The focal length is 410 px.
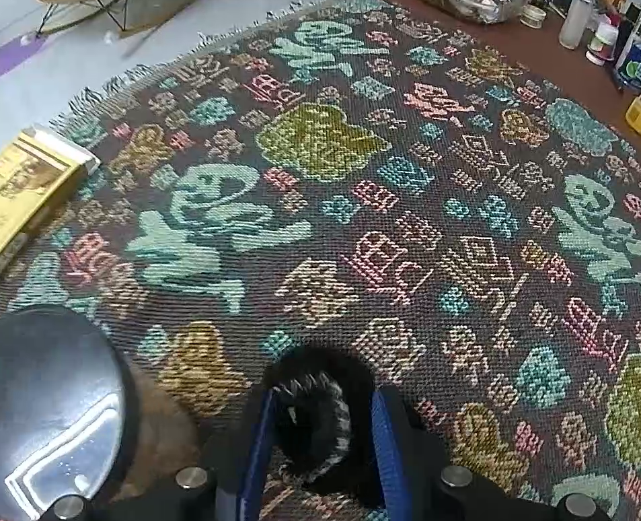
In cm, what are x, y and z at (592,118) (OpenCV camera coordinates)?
(33.6, -18.4, 41.4)

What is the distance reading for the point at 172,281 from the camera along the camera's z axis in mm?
274

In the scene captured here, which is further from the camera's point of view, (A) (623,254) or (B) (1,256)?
(A) (623,254)

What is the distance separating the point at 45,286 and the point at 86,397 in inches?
7.91

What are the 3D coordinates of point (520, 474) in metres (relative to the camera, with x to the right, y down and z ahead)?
(0.124, 0.129, 0.209)

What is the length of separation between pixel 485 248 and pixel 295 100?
0.23 m

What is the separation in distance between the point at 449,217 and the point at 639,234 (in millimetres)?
211

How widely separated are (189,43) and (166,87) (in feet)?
4.03

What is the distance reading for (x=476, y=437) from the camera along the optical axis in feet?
0.73

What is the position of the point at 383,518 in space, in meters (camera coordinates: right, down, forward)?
(0.036, 0.144, 0.199)

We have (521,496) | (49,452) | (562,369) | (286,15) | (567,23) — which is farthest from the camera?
(567,23)

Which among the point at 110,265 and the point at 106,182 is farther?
the point at 106,182

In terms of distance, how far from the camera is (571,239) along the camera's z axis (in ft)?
1.01

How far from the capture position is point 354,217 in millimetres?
309

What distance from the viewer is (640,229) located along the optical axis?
324mm

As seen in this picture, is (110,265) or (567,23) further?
(567,23)

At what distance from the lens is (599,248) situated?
304mm

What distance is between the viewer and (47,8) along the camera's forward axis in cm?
161.5

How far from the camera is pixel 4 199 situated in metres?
0.29

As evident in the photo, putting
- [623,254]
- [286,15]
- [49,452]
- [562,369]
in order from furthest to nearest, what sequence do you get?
1. [286,15]
2. [623,254]
3. [562,369]
4. [49,452]

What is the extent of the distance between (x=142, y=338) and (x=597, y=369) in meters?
0.32

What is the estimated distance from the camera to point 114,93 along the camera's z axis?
39.3cm

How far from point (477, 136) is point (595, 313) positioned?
0.20 m
